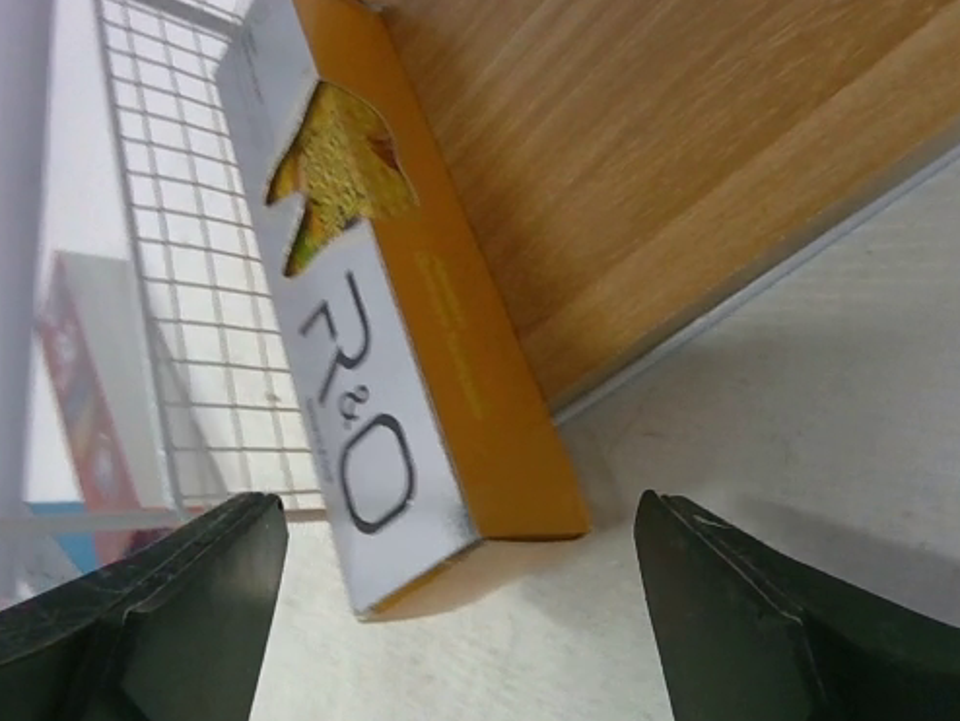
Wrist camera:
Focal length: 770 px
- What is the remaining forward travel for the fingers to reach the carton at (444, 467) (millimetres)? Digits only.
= 9
